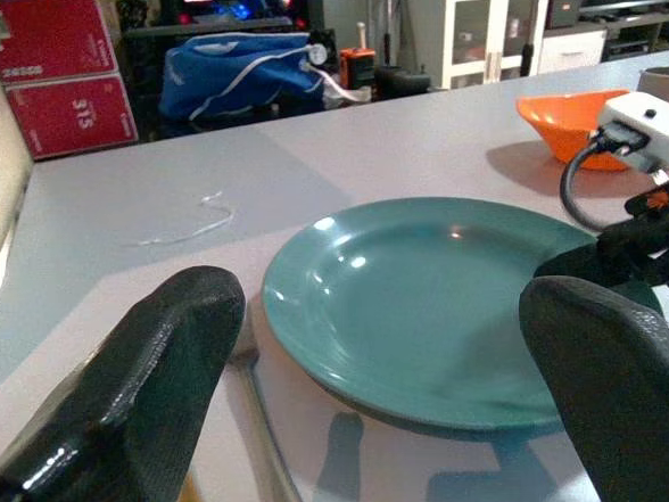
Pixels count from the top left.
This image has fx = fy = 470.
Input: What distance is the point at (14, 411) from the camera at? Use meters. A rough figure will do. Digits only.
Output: 0.24
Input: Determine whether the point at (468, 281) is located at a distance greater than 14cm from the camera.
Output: yes
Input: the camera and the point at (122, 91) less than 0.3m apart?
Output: no
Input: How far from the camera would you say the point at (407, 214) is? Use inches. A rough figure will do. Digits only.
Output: 13
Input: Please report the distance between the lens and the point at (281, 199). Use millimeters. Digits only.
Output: 454
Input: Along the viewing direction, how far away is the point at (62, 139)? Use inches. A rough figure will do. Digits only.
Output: 26
